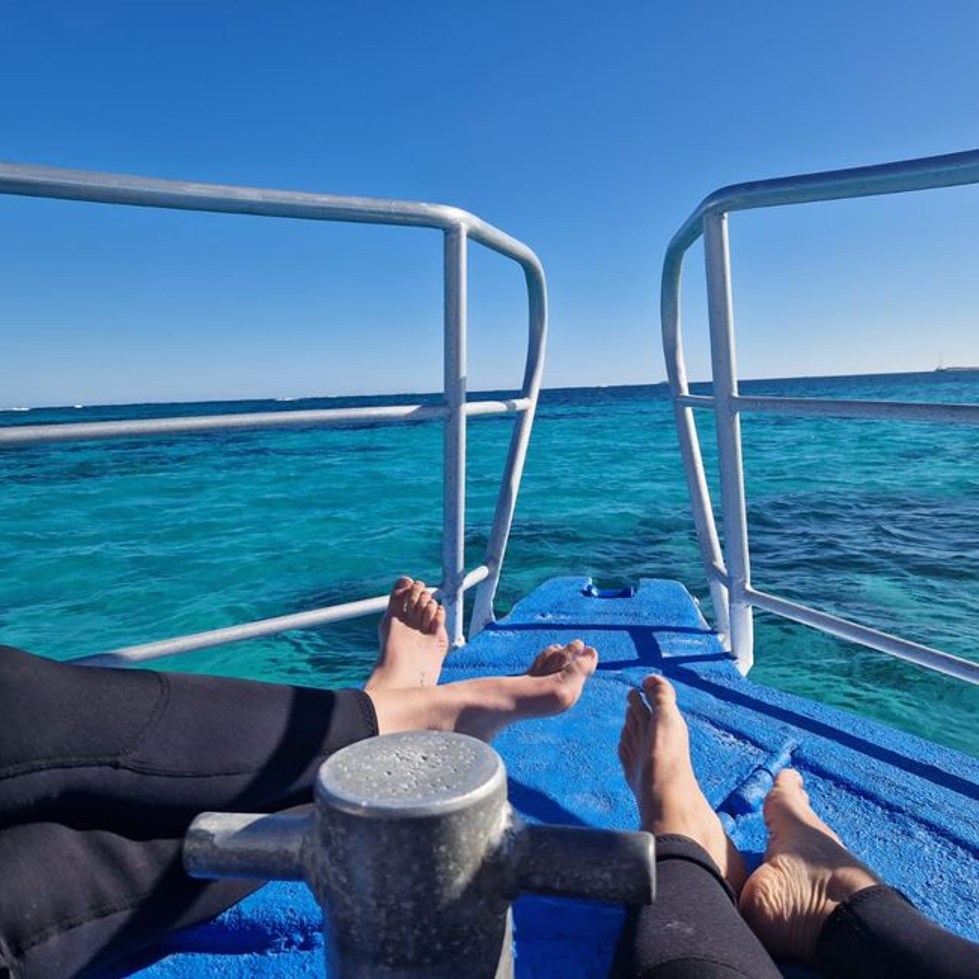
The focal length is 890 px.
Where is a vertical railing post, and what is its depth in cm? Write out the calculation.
Pixel: (728, 439)
Endpoints: (714, 213), (741, 669)
Apparent size = √((741 − 714)² + (669 − 213)²) = 457 px
Actual size ≈ 80.3 cm
Distance = focal length × actual size / apparent size = 890 × 80.3 / 457 = 156.4 cm
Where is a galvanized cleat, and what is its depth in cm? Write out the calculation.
Pixel: (419, 857)
Endpoints: (184, 844), (654, 871)
Apparent size = √((654 − 184)² + (871 − 844)²) = 471 px
Actual size ≈ 24.6 cm
Distance = focal length × actual size / apparent size = 890 × 24.6 / 471 = 46.5 cm
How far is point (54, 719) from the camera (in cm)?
85.4
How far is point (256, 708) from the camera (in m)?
0.965
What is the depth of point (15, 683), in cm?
85.7
